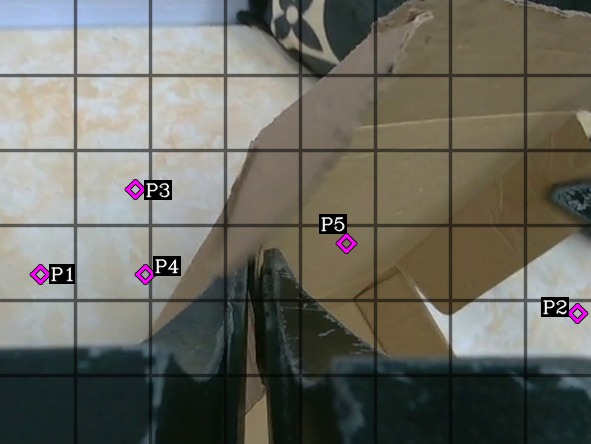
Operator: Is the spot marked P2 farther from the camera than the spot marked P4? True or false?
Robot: true
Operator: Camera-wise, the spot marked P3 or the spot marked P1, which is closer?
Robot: the spot marked P1
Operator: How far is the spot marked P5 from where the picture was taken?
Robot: 27.6 cm
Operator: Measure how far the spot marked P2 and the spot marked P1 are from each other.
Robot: 56.1 cm
